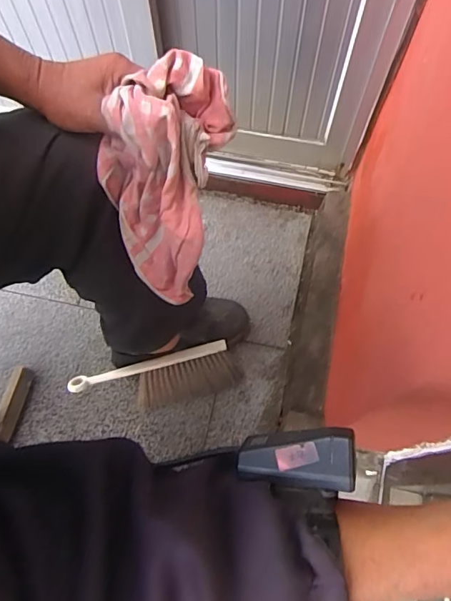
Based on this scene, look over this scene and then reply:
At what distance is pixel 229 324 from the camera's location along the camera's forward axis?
84.3 centimetres

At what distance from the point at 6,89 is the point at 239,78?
0.490m

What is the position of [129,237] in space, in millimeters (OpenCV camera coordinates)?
(-103, -68, 497)

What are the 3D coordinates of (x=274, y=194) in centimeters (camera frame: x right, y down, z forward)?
(10.2, -21.9, 95.4)

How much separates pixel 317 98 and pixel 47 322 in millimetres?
646

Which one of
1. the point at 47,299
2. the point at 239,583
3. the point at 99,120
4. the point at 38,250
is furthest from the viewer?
the point at 47,299

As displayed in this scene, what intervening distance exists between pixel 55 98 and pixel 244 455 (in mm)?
347

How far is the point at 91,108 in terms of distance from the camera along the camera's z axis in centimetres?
41.6

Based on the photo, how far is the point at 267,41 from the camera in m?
0.753

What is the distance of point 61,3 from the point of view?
673mm

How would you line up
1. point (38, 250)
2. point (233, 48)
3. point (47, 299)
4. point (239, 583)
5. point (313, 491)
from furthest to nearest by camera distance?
point (47, 299) → point (233, 48) → point (38, 250) → point (313, 491) → point (239, 583)

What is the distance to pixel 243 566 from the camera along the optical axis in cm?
22.9

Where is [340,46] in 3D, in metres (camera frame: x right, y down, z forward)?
(0.181, -0.399, 0.721)

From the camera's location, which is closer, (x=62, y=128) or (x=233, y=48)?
(x=62, y=128)

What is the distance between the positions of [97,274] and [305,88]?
0.495m

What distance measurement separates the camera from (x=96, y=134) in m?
0.446

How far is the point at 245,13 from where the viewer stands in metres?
0.722

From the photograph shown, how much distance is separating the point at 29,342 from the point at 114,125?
59.8 centimetres

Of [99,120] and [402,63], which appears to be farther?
[402,63]

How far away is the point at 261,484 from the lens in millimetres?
270

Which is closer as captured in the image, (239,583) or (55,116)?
(239,583)

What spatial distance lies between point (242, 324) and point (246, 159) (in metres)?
0.338

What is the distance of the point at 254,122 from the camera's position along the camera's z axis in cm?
86.2
